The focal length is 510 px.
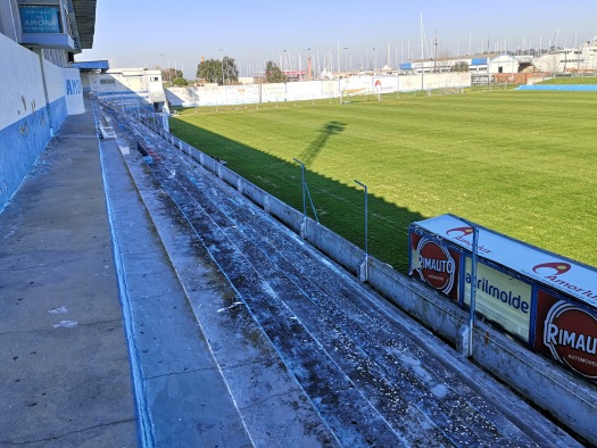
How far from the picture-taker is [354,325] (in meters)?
8.39

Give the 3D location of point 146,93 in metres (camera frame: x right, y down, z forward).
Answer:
(-19.55, -16.71, 65.68)

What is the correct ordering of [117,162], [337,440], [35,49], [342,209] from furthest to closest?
[35,49], [117,162], [342,209], [337,440]

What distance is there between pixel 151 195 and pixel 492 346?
515 inches

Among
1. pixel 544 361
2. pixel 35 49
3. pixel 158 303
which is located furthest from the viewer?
pixel 35 49

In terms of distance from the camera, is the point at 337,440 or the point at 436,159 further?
the point at 436,159

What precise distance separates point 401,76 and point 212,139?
5050 centimetres

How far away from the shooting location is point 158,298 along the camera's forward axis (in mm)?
8855

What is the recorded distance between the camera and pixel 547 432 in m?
5.91

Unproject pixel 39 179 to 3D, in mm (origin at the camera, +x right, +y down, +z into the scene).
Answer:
(-7352, -1277, 14610)

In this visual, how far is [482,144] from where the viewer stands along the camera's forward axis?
1032 inches

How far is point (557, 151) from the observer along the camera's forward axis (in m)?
23.4

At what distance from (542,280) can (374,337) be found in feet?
8.46

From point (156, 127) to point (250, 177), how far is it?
19235 millimetres

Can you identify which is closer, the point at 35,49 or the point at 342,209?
the point at 342,209

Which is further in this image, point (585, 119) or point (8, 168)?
point (585, 119)

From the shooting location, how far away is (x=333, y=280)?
33.6 feet

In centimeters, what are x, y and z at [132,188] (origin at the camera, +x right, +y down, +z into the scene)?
(-517, -112, 1601)

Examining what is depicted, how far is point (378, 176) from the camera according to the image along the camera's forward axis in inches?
791

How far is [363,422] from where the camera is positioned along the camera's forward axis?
6.03m

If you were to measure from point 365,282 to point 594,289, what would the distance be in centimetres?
437

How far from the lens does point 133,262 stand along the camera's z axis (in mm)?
10329

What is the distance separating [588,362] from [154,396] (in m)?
5.39
